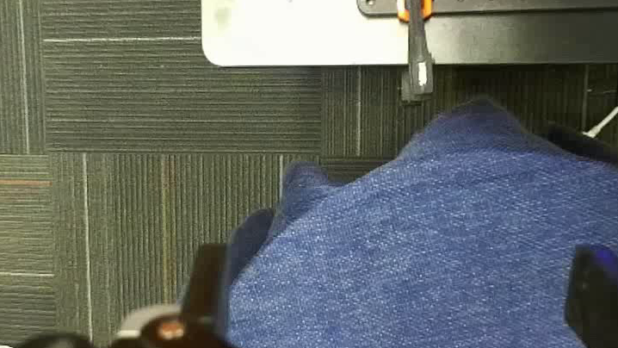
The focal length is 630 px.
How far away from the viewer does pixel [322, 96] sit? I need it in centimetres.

130.2 centimetres.

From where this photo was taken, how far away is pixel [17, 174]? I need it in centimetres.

139.3 centimetres.

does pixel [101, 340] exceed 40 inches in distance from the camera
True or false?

True.

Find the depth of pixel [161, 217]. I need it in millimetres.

1363 millimetres.

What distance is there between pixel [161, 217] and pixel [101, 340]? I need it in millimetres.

327 millimetres.

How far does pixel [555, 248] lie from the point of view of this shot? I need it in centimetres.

57.1 centimetres.

